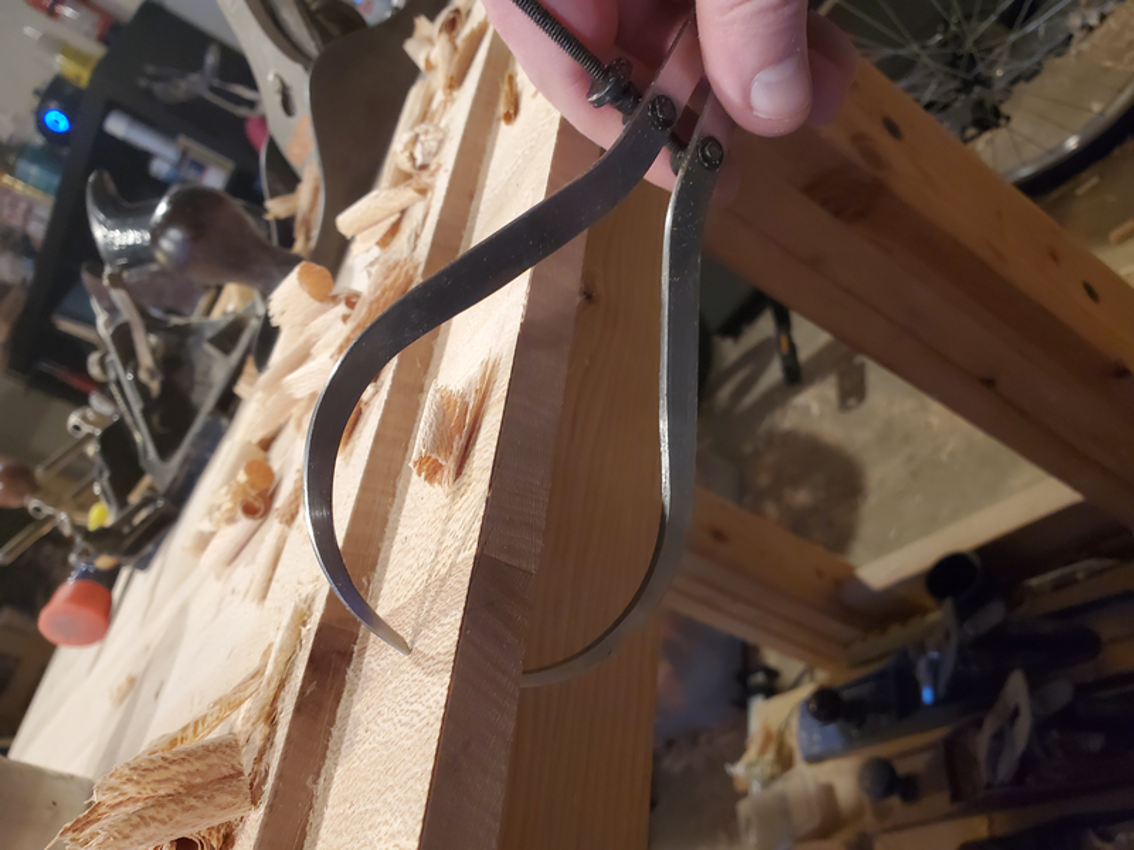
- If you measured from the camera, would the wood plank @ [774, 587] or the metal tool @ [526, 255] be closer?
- the metal tool
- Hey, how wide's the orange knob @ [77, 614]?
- 3.6cm
